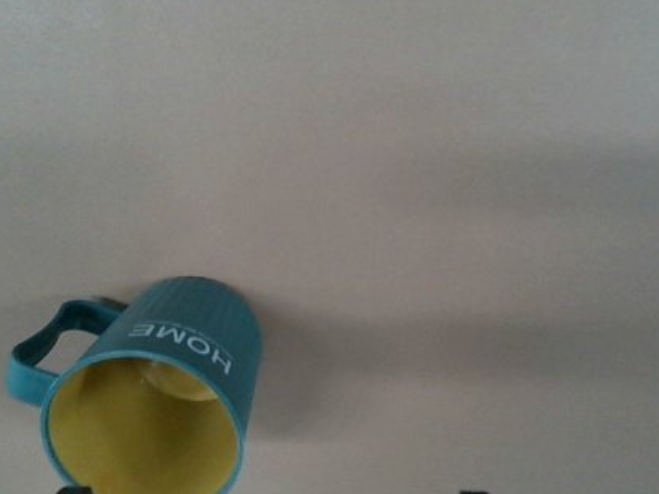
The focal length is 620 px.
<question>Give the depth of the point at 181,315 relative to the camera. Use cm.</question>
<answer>27.4 centimeters.</answer>
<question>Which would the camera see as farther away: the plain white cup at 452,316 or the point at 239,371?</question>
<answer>Plain white cup not found.</answer>
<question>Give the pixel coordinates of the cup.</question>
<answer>168,395</answer>
